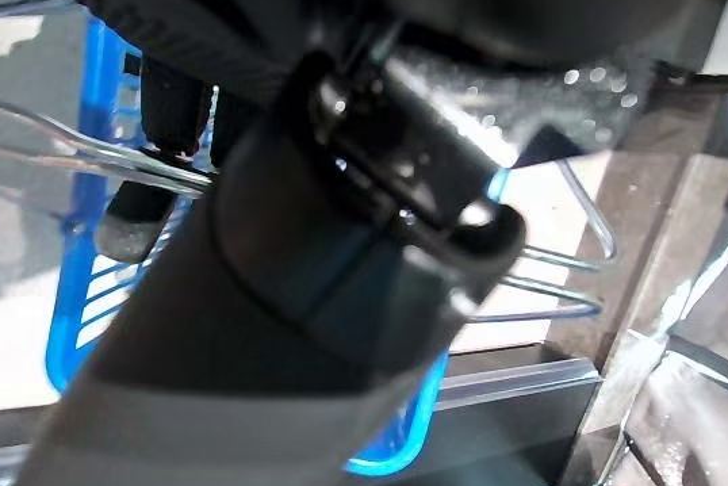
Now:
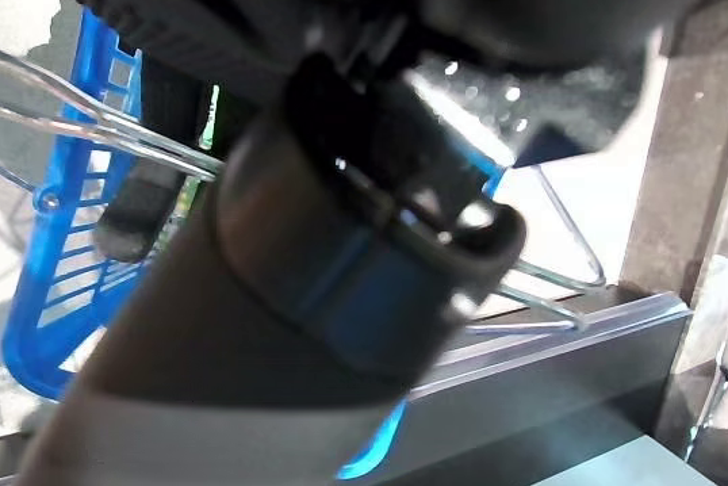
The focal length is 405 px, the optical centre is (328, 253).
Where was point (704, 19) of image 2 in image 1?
[646, 123]
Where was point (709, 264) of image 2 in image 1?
[622, 338]
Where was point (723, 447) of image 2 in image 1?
out of view
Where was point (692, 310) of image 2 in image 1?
[602, 377]
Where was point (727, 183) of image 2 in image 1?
[645, 269]
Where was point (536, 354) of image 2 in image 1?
[460, 400]
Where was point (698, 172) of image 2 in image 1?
[623, 255]
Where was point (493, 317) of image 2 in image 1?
hidden
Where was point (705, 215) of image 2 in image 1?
[624, 295]
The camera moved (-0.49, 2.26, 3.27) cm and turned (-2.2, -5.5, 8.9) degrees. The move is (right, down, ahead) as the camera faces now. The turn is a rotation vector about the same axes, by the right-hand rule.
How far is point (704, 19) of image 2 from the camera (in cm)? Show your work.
Same point in image 1: (646, 123)
Lens distortion: too large to triangulate
Estimated depth ≈ 66.5 cm
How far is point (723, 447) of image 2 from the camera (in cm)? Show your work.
Same point in image 1: out of view, so can't triangulate
Estimated depth ≈ 85.7 cm
